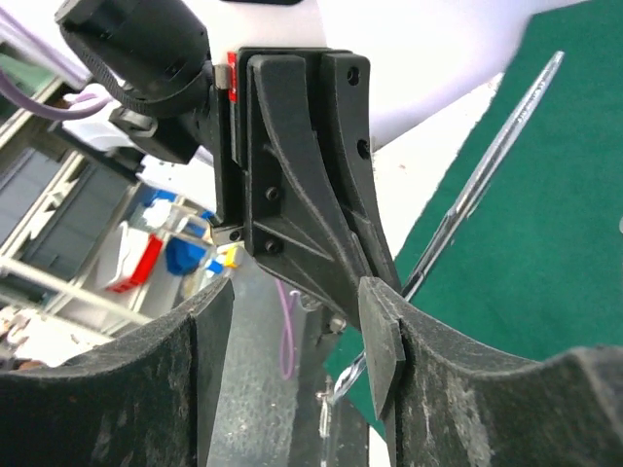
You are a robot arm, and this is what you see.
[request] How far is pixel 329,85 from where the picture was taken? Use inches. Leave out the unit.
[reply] 6.2
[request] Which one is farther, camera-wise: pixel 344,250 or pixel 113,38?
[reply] pixel 113,38
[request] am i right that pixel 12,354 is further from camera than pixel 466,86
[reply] yes
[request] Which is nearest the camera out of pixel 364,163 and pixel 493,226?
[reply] pixel 364,163
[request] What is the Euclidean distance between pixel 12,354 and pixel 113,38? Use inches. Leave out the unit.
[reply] 90.0
